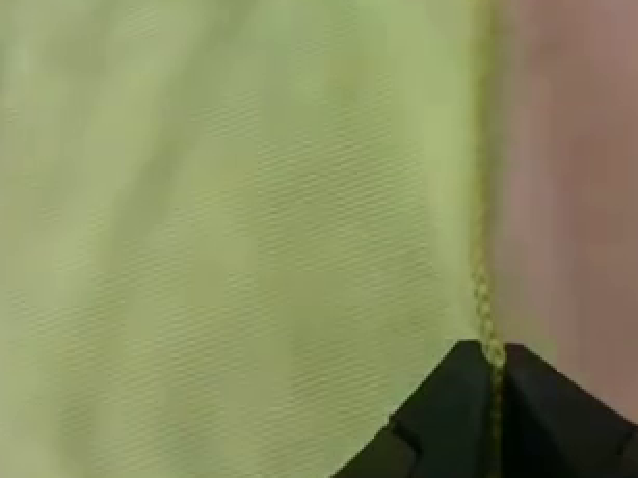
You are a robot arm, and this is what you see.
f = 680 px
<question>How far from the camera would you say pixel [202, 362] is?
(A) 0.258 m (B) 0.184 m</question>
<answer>(B)</answer>
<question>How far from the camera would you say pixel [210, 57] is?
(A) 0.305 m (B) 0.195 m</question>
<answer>(B)</answer>
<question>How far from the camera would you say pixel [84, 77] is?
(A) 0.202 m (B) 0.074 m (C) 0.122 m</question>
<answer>(A)</answer>
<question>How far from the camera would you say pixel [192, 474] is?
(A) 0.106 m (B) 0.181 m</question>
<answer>(B)</answer>
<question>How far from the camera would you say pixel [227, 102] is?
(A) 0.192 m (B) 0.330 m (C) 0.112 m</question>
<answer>(A)</answer>
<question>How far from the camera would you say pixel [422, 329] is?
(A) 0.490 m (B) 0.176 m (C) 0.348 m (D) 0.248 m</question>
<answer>(B)</answer>
